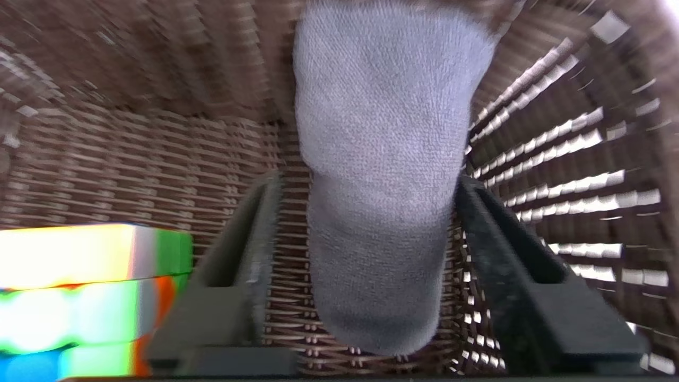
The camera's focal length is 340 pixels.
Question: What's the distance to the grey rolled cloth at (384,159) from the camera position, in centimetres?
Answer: 10.8

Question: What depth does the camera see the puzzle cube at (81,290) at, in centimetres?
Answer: 10.5

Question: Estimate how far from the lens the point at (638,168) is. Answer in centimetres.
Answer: 10.5

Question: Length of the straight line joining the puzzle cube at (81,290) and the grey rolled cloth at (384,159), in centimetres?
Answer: 10.3

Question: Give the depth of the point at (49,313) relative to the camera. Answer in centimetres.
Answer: 10.3

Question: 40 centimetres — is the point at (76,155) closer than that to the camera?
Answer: Yes.

